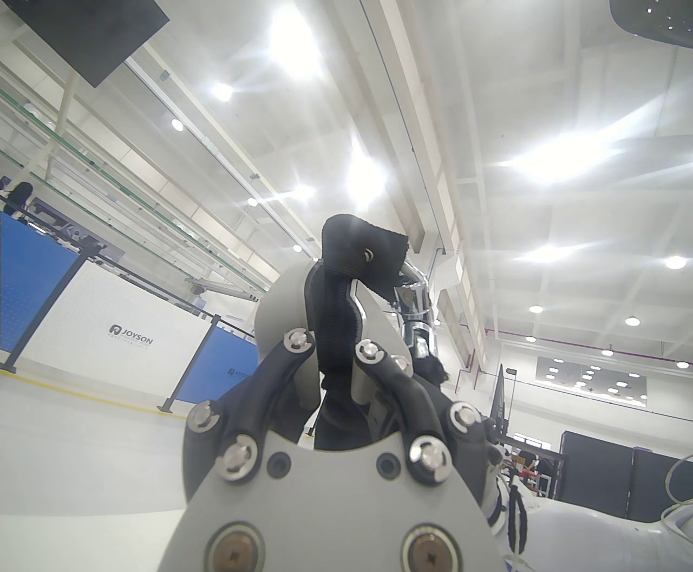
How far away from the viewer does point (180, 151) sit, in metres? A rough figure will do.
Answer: 4.59
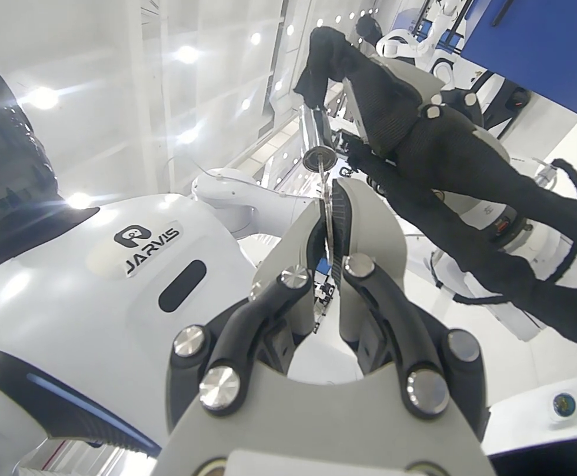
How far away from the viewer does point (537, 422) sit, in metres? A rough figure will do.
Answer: 0.59
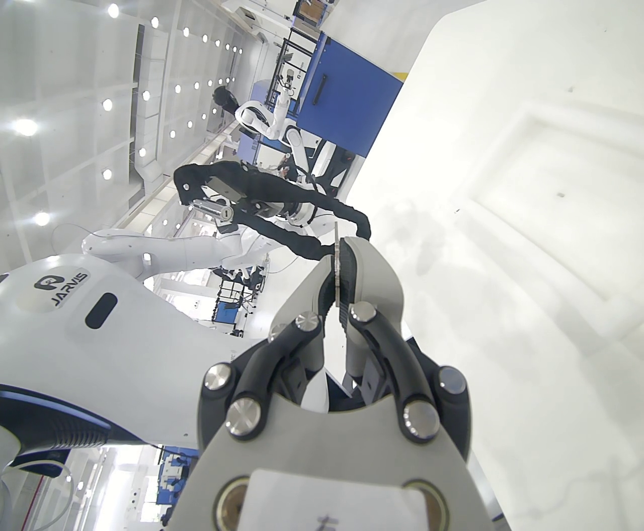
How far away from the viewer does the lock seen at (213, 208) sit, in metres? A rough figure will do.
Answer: 0.31
